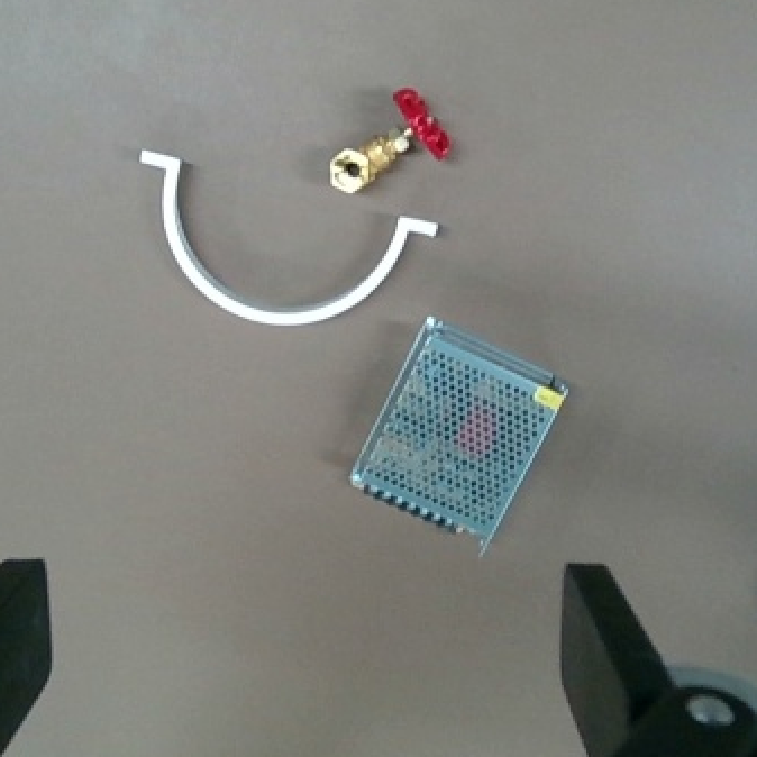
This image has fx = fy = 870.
**The valve at (387, 153) - right of the hand or not?
Options: Yes | No**
Yes

**Question for the scene: gripper goes 600 mm ahead in its facing direction — is the valve at (387, 153) still beyond it?
Options: Yes | No**
No

**Give the up/down error between the gripper's forward axis and the valve at (387, 153), measured in the wrist camera view.
Options: up 108 mm | down 108 mm**
up 108 mm

